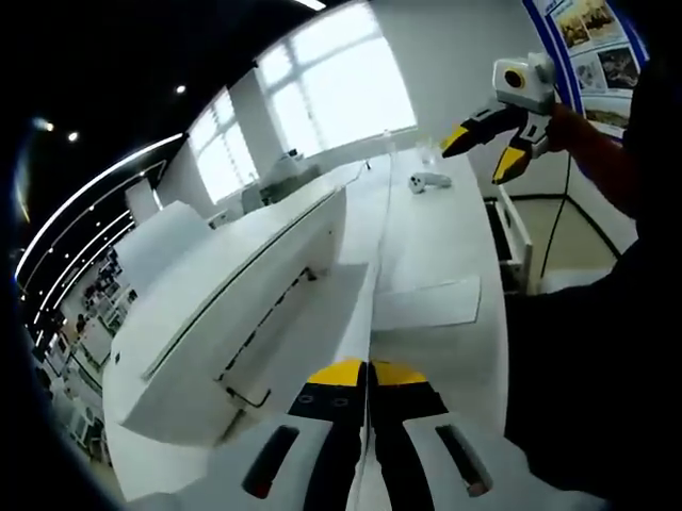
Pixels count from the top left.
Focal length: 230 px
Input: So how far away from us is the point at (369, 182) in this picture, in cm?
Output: 97.3 cm, roughly.
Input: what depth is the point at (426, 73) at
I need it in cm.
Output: Somewhere near 159.8 cm.
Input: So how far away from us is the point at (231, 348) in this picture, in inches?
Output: Somewhere near 9.1 in.
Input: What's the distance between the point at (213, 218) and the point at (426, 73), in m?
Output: 3.563 m or so.
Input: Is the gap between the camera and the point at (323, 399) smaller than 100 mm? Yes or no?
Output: Yes.
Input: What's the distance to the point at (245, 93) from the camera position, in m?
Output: The camera is 2.212 m from the point at (245, 93).
